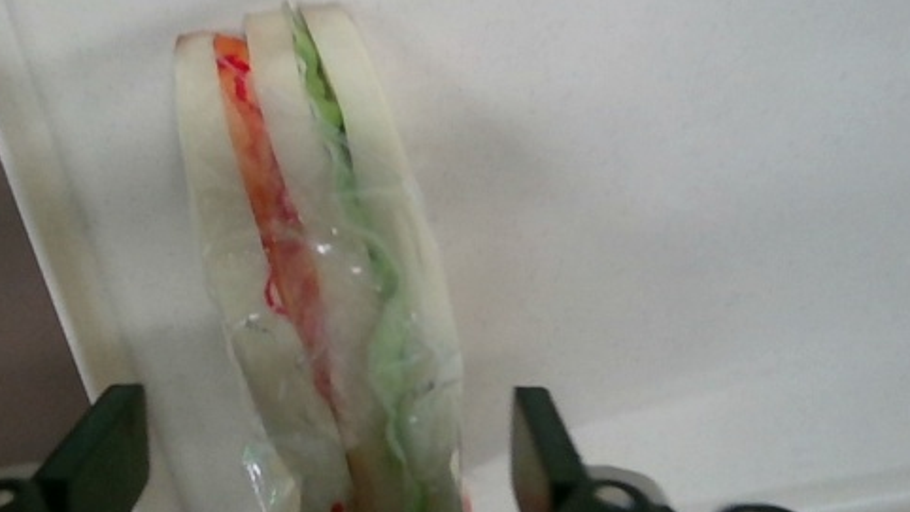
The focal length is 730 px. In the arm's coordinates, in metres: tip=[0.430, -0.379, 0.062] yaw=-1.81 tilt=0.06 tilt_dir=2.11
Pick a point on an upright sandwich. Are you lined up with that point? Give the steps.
Upright sandwich: pixel (318, 316)
Spot straight below the gripper: (334, 407)
Gap right in the image ≈ -0.001 m
Gap up in the image ≈ 0.026 m
Image right, in the arm's axes = (cos(yaw), sin(yaw)) = (cos(-1.81), sin(-1.81)) = (-0.237, -0.972)
Image up, in the arm's axes = (-sin(yaw), cos(yaw)) = (0.972, -0.237)
Move = gap right · image right + gap up · image up = -0.001 · (-0.237, -0.972) + 0.026 · (0.972, -0.237) = (0.026, -0.005) m
New position = tip + move = (0.430, -0.379) + (0.026, -0.005) = (0.456, -0.384) m
Length of the move = √(0.026² + (-0.005)²) = 0.026 m
Lined up (within 0.02 m)? 0.026 ≥ 0.02, so no
